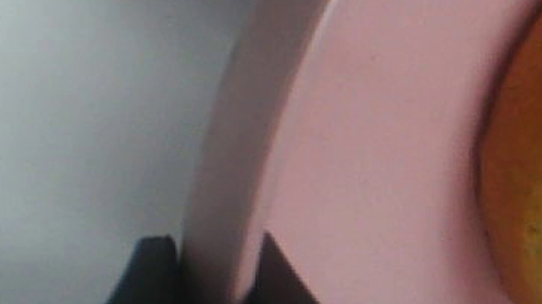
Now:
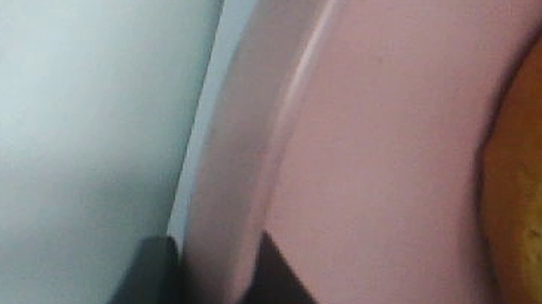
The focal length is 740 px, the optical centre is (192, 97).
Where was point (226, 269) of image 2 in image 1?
moved
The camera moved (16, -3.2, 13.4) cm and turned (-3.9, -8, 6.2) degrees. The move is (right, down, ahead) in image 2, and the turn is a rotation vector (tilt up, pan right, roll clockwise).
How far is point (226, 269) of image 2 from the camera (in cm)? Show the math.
Same point in image 1: it moved, so can't triangulate
Estimated depth ≈ 9.3 cm
